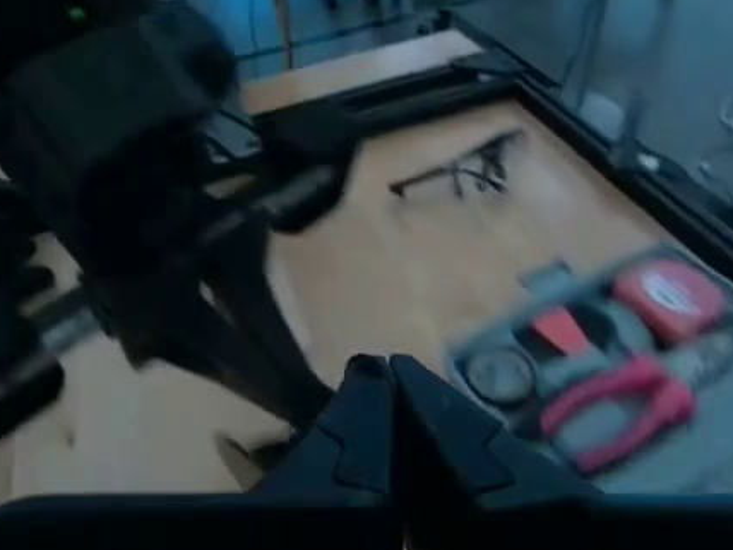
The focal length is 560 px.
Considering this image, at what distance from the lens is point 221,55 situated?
0.552 ft

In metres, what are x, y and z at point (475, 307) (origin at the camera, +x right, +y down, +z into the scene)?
(0.080, 0.024, 0.420)

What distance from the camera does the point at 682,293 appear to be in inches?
15.02

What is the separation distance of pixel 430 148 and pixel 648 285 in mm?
254

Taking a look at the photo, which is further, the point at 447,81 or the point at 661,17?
the point at 661,17

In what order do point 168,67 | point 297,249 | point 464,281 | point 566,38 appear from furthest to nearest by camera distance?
point 566,38, point 297,249, point 464,281, point 168,67

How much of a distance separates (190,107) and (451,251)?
32.7cm

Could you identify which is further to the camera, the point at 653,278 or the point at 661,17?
the point at 661,17

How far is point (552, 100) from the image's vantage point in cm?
57.5

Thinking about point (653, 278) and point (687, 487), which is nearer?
point (687, 487)

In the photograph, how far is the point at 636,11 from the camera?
251.1 centimetres

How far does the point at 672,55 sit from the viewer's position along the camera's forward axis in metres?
2.23

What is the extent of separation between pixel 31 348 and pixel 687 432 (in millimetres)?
332

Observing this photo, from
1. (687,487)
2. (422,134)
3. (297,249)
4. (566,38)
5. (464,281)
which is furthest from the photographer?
(566,38)

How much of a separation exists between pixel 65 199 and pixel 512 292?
331 millimetres

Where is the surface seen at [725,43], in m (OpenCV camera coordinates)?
(1.398, -0.903, 2.258)

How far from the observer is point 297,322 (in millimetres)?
419

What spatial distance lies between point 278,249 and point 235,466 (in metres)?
0.20

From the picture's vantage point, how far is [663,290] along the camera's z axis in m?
0.38

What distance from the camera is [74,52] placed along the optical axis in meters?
0.15

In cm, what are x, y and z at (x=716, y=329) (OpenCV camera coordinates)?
(22.5, 3.5, 36.9)

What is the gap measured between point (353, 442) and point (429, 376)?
2.8cm

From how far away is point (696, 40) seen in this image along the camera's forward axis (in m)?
2.30
